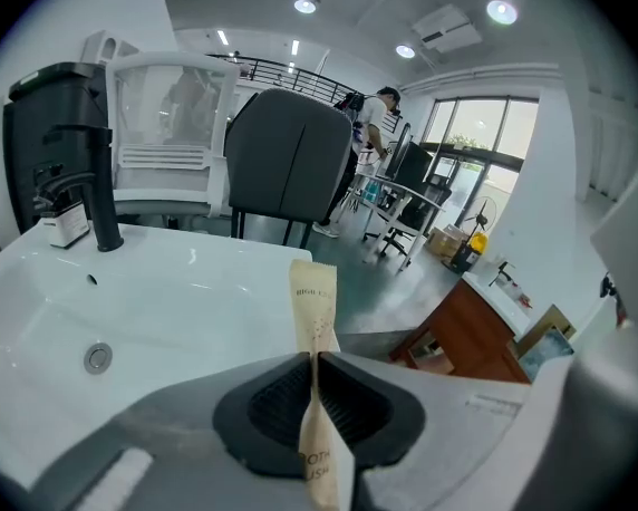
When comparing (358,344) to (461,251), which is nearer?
(358,344)

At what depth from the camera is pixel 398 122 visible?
13.896 feet

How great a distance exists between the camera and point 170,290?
0.156m

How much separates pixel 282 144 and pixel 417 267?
2.023 m

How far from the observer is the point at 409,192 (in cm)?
120.3

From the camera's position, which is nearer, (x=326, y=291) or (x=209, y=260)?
(x=326, y=291)

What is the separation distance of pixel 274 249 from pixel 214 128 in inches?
20.34

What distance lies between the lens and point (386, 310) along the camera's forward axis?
41.31 inches

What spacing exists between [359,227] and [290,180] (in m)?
1.981

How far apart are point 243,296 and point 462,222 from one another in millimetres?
4255

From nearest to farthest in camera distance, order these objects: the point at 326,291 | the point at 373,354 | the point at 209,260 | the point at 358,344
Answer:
the point at 326,291 → the point at 209,260 → the point at 358,344 → the point at 373,354

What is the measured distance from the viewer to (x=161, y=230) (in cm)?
22.3

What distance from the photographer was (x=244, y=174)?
48.4 cm

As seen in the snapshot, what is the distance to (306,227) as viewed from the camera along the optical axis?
0.771 m

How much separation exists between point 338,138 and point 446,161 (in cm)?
476.4

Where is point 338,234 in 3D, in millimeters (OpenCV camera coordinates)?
(213, -225, 1826)

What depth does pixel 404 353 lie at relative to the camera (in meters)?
0.969

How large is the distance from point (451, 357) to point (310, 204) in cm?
99.3

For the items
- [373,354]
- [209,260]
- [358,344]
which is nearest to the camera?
[209,260]

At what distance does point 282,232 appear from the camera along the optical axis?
1.451 metres

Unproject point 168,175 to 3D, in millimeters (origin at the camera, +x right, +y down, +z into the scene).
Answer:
(-519, -291, 439)

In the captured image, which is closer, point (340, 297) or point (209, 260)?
point (209, 260)

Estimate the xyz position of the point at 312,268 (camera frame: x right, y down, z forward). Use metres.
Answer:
(-0.004, 0.009, 0.119)
